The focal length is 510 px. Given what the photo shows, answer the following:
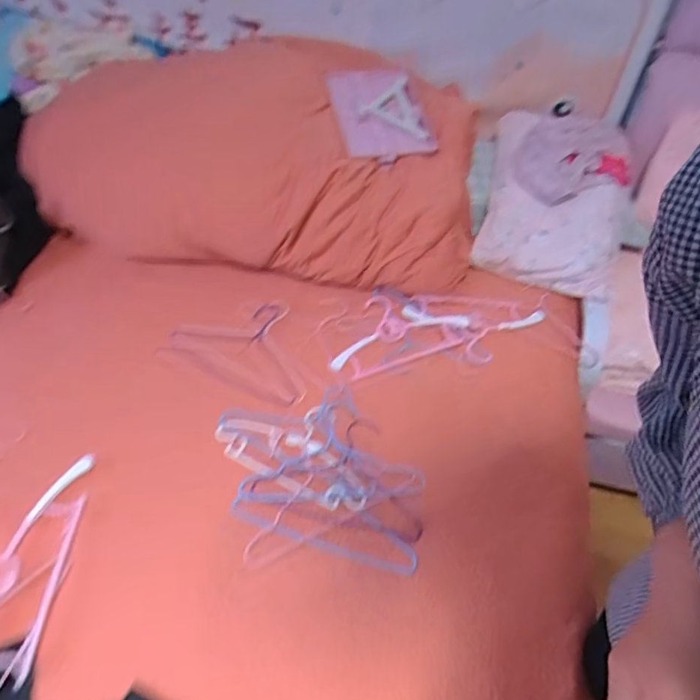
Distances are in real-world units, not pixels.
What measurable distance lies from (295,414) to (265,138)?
586mm

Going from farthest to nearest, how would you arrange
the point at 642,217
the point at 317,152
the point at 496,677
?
the point at 642,217, the point at 317,152, the point at 496,677

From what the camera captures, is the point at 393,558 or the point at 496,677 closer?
the point at 496,677

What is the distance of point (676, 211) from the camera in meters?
0.240

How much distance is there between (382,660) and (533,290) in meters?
0.794

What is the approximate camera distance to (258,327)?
1.047 metres

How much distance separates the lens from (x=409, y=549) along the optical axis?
2.525 feet

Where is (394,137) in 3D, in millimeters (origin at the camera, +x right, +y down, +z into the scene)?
(96, -455, 1092)

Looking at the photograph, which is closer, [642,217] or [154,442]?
[154,442]

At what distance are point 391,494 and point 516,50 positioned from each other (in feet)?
3.231

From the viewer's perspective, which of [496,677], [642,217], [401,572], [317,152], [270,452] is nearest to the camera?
[496,677]

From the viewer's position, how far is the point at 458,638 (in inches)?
27.43

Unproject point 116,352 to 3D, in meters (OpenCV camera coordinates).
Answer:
(-0.451, 0.006, 0.995)

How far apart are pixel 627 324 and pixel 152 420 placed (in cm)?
108.5

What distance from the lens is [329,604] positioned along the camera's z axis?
71.4 centimetres

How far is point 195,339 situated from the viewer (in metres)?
1.014

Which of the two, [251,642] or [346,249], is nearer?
[251,642]

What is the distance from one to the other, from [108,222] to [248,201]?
0.327m

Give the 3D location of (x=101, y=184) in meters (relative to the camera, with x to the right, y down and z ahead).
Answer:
(-0.584, -0.391, 1.218)

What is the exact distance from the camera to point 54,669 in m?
0.641

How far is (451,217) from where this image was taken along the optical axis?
106.6 cm

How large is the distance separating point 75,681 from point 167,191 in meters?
0.930

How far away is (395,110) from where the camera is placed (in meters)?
1.119
